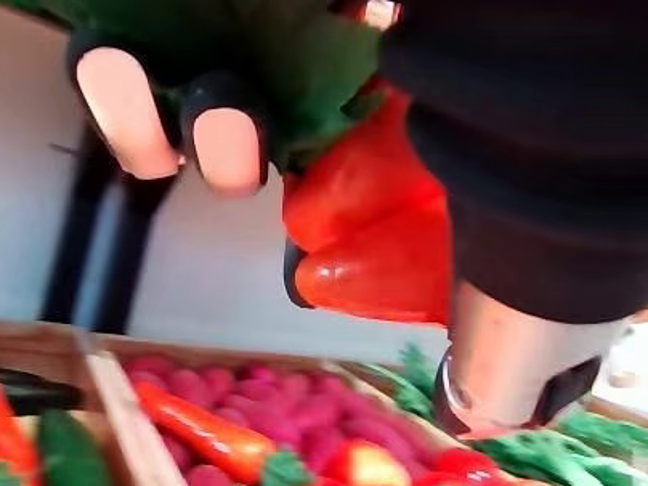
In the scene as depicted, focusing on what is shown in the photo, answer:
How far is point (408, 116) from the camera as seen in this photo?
7.8 centimetres

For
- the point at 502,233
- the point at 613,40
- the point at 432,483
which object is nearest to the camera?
the point at 613,40

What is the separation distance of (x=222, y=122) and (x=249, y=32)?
0.019 meters

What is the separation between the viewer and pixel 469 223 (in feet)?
0.253

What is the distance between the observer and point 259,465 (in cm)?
34.4

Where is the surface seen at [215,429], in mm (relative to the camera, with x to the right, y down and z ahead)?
(-84, 145, 367)

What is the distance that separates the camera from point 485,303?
85mm

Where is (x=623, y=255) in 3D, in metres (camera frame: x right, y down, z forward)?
(0.040, 0.002, 0.068)

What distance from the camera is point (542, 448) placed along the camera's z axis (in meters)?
0.541

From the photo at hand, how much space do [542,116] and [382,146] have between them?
0.058 m

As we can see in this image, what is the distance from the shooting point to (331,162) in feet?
0.387

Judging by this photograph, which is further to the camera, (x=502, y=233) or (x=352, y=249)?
(x=352, y=249)

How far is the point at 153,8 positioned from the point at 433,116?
0.064 meters

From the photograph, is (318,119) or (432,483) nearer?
(318,119)

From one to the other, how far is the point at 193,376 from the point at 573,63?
49.7cm

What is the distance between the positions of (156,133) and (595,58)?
9.2 centimetres

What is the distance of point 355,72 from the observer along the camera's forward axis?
0.109m

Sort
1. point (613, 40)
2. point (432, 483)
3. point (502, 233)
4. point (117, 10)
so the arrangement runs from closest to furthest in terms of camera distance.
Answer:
1. point (613, 40)
2. point (502, 233)
3. point (117, 10)
4. point (432, 483)

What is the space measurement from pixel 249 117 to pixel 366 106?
0.096 ft

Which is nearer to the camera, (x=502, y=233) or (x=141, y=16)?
(x=502, y=233)

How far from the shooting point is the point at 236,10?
0.097 m

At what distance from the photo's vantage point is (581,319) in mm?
77

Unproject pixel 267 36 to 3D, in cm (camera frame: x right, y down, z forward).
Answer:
(-1.2, -4.3, 10.2)
